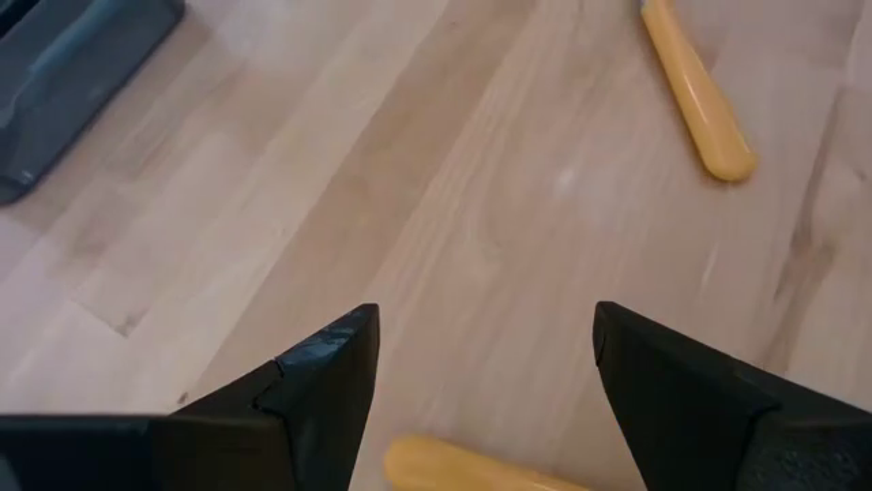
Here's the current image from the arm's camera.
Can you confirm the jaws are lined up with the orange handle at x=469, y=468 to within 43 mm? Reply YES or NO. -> NO
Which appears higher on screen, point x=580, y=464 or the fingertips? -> the fingertips
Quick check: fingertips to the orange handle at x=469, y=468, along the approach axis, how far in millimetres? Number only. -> 15
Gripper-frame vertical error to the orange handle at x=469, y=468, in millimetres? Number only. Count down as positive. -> 62
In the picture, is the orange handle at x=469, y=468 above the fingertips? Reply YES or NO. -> NO
